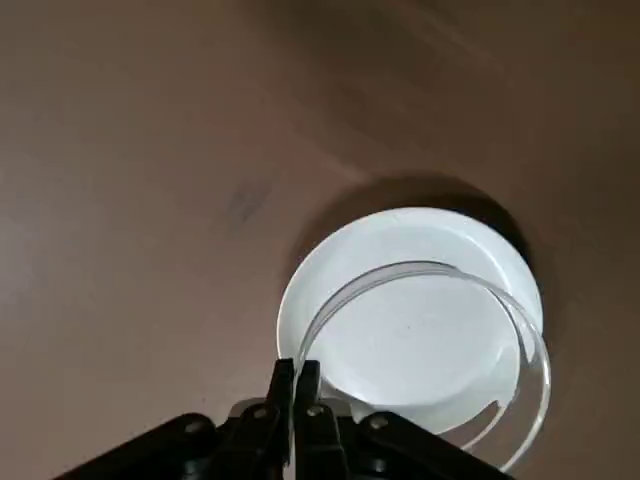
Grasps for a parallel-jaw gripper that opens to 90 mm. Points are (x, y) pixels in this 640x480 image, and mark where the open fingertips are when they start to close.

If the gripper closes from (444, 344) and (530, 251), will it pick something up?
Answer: Yes

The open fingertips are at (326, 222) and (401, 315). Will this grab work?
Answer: Yes

